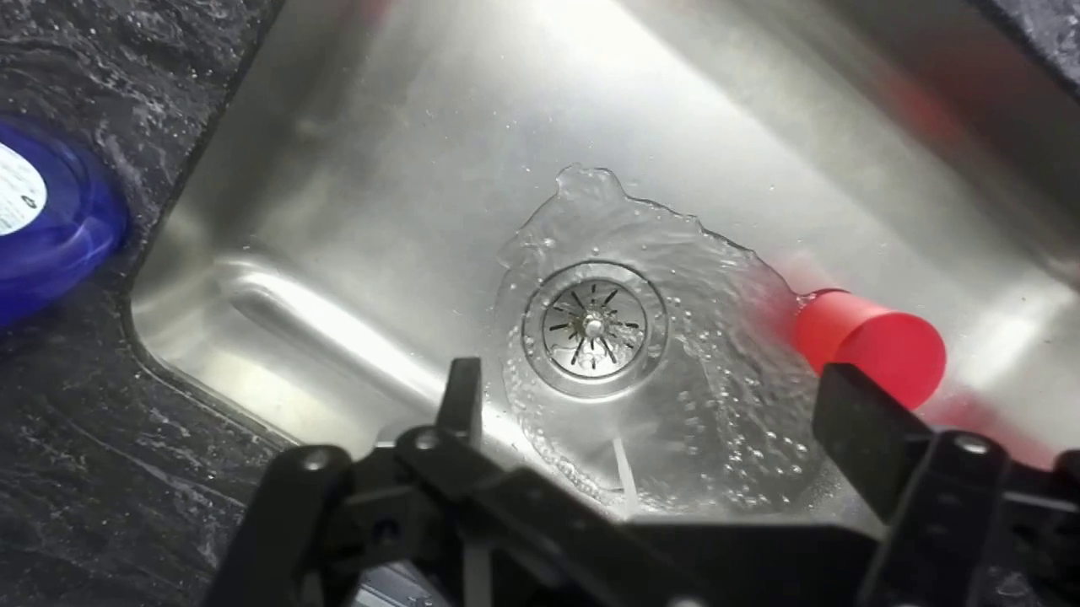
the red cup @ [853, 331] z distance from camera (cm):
40.2
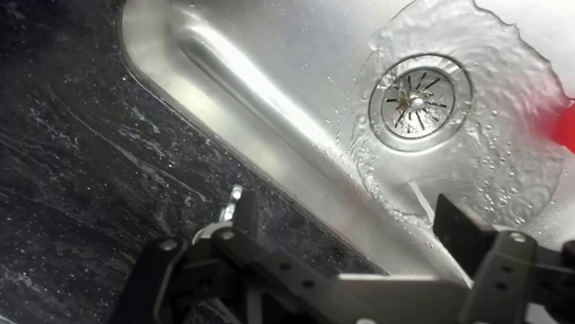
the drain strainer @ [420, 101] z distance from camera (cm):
36.7
